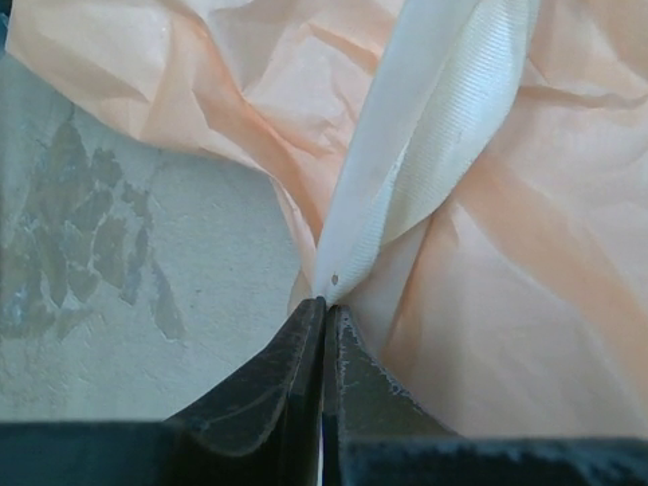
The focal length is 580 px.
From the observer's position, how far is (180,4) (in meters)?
0.16

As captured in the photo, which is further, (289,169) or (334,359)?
(289,169)

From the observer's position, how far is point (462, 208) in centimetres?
15.2

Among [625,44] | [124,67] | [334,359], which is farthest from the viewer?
[124,67]

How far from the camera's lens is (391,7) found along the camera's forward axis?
0.473 ft

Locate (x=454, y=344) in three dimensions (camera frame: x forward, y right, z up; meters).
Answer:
(0.154, 0.035, -0.027)

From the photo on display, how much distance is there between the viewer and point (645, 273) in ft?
0.44

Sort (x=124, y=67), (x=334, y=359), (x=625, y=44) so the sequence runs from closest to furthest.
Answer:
1. (x=334, y=359)
2. (x=625, y=44)
3. (x=124, y=67)

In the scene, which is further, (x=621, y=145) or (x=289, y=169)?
(x=289, y=169)

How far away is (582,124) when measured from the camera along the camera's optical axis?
13.8 cm

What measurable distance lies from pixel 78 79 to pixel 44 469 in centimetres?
18.3

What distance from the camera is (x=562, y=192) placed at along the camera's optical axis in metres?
0.14

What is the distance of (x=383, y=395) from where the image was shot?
8.7 cm

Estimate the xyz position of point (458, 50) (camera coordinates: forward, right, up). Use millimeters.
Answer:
(130, 31, 44)

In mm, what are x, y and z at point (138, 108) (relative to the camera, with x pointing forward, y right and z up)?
(185, -58, 43)

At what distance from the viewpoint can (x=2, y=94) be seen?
0.948 feet

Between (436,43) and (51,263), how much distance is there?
214 millimetres

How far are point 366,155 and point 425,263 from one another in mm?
38

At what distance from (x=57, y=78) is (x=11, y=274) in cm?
12.8

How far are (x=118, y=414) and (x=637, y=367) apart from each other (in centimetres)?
20.6

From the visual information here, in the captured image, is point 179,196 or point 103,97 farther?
point 179,196

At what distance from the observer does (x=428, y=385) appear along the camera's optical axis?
0.526ft

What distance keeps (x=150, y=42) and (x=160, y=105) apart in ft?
0.06
